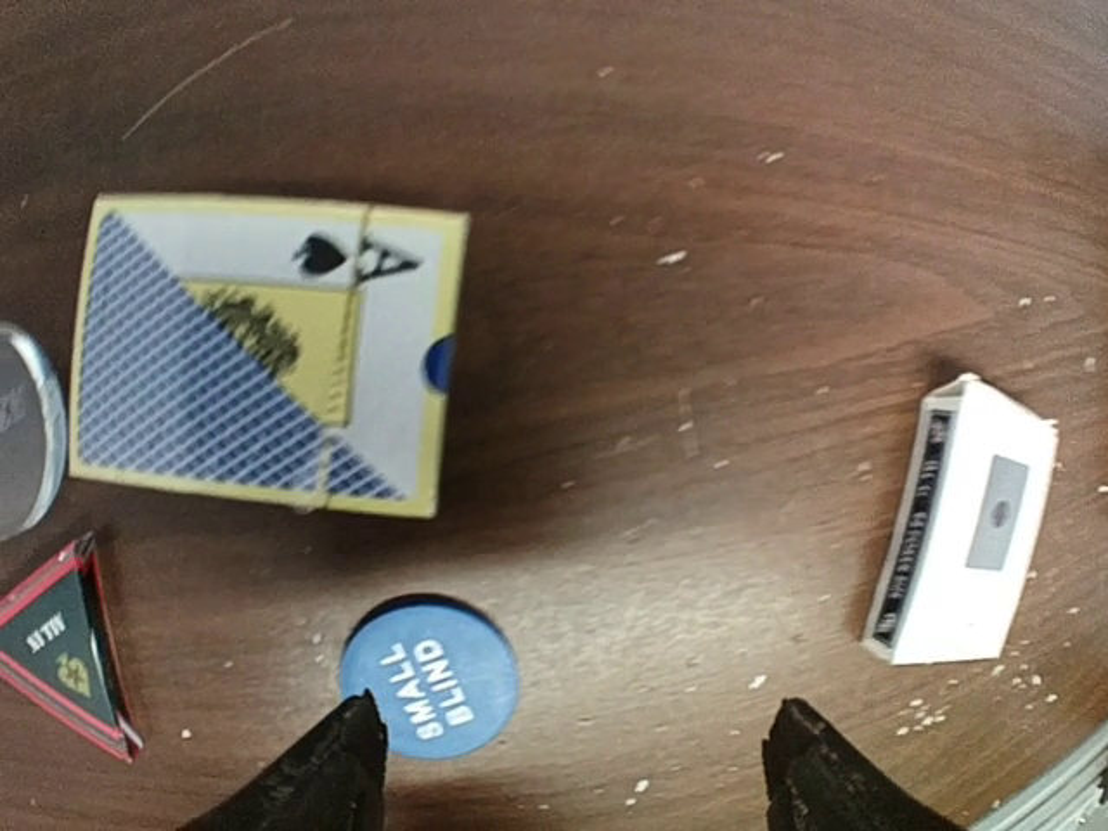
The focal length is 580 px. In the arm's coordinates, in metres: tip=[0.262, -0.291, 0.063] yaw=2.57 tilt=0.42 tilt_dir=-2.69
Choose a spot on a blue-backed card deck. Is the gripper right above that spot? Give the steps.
Blue-backed card deck: pixel (264, 347)
Going straight down, the gripper lands at: (525, 616)
Gap right in the image ≈ -0.060 m
Gap up in the image ≈ 0.069 m
Image right, in the arm's axes = (cos(yaw), sin(yaw)) = (cos(2.57), sin(2.57)) = (-0.841, 0.541)
Image up, in the arm's axes = (-sin(yaw), cos(yaw)) = (-0.541, -0.841)
Move = gap right × image right + gap up × image up = -0.060 × (-0.841, 0.541) + 0.069 × (-0.541, -0.841) = (0.013, -0.090) m
New position = tip + move = (0.262, -0.291) + (0.013, -0.090) = (0.275, -0.381) m
Distance to move = √(0.013² + (-0.090)²) = 0.091 m
Lined up (within 0.02 m)? 0.091 ≥ 0.02, so no
